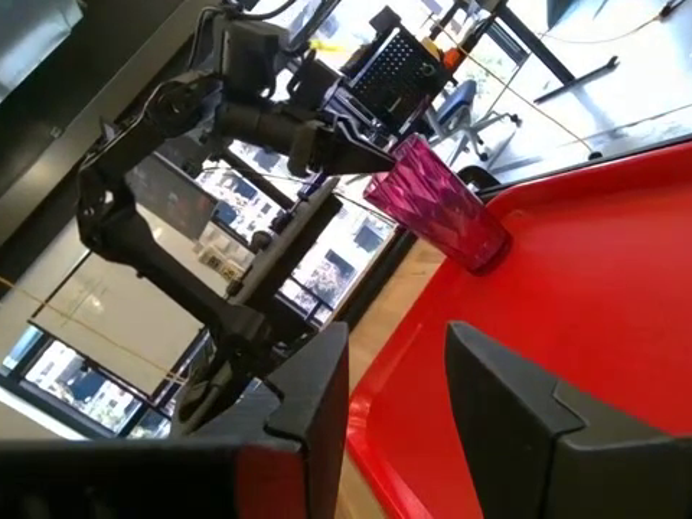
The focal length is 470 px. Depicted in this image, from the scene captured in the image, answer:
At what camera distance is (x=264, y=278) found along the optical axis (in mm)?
1139

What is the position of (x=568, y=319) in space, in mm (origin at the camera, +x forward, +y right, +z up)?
(363, 175, -47)

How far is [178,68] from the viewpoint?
3346mm

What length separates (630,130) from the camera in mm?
2142

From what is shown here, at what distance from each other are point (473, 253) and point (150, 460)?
1.641 feet

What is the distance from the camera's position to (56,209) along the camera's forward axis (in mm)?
3206

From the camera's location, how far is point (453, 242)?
0.506m

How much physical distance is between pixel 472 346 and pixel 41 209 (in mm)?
3744

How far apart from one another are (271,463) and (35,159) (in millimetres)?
3780

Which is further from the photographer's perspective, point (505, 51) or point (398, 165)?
point (505, 51)

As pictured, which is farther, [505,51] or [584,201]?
[505,51]

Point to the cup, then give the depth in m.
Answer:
(437, 202), 0.482 m

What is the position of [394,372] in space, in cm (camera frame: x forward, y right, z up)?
(55.0, 5.7, -13.3)

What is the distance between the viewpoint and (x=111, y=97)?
324.0cm

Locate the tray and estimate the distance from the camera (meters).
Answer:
(637, 274), 0.332 meters

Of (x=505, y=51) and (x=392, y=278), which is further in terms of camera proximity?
(x=505, y=51)

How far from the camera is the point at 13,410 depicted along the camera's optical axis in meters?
3.085

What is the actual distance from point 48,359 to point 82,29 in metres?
2.263

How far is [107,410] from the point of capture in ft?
11.034
